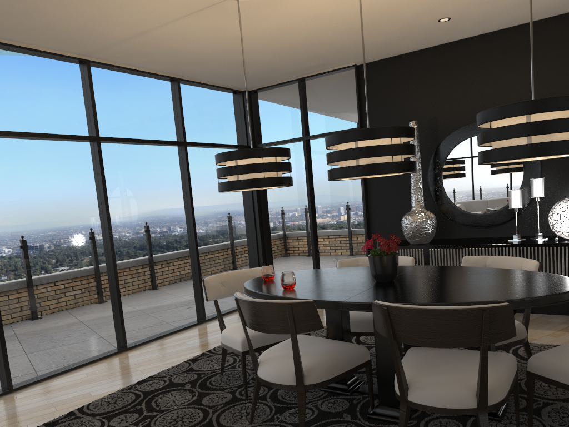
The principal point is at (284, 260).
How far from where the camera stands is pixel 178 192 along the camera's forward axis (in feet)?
17.7

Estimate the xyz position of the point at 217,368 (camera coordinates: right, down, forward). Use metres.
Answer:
(-0.54, 0.88, 3.97)

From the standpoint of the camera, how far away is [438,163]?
16.8ft

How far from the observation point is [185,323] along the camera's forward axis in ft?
18.0

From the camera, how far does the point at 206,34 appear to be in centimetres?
406

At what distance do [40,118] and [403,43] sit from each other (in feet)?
11.2

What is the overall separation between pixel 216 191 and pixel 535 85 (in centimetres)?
352

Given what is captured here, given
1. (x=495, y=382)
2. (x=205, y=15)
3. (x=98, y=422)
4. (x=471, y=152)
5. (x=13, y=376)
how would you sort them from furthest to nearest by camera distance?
(x=471, y=152) > (x=13, y=376) > (x=205, y=15) > (x=98, y=422) > (x=495, y=382)

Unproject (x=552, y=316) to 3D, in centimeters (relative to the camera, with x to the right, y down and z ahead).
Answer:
(256, 53, 469)

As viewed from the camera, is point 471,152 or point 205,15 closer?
point 205,15

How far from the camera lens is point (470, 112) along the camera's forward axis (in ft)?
16.0

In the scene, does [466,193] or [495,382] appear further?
[466,193]

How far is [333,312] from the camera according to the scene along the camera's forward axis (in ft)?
10.7

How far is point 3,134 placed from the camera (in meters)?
3.84

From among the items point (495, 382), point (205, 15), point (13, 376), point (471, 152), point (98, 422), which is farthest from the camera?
point (471, 152)

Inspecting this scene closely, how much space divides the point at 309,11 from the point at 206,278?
2190 millimetres

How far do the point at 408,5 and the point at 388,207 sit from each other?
7.18 ft

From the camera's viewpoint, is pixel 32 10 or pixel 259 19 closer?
pixel 32 10

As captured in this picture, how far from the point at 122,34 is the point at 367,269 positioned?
2.67 meters

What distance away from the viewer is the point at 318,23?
404 centimetres

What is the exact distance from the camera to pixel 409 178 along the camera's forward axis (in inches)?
210

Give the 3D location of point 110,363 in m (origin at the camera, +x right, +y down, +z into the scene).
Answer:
(-1.57, 0.93, 4.42)

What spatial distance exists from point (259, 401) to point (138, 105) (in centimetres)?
331
